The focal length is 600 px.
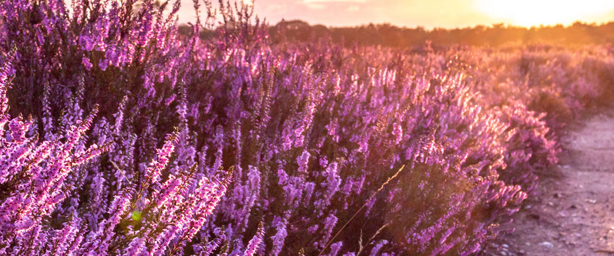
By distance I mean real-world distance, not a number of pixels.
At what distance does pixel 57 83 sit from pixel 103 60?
32 centimetres

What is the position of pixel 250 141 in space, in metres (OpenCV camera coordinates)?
(-0.37, 0.08, 3.86)

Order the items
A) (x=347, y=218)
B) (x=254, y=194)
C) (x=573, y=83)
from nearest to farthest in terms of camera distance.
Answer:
(x=254, y=194), (x=347, y=218), (x=573, y=83)

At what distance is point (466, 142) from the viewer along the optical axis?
5.59 metres

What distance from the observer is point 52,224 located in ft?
8.14

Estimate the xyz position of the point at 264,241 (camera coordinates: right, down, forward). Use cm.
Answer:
(-22, 59, 315)

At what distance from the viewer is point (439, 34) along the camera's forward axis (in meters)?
34.9

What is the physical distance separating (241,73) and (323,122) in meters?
0.76

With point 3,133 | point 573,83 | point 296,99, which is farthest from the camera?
point 573,83

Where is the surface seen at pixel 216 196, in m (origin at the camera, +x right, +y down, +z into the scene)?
(-0.33, 0.25, 2.18)

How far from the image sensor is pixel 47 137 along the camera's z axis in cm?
273

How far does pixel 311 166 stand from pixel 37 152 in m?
2.15

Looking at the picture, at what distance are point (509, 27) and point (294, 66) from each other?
1467 inches

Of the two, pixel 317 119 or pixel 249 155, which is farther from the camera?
pixel 317 119

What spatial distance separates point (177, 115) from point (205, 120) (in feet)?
0.96

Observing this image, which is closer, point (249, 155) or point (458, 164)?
point (249, 155)

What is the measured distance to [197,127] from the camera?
4.01 m

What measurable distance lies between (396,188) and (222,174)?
4.24 feet

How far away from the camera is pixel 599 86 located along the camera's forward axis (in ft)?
47.9

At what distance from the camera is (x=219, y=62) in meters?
4.90

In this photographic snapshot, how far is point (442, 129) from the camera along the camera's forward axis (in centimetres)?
511

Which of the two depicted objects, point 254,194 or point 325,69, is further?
point 325,69

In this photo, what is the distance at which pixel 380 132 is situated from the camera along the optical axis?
13.9 feet
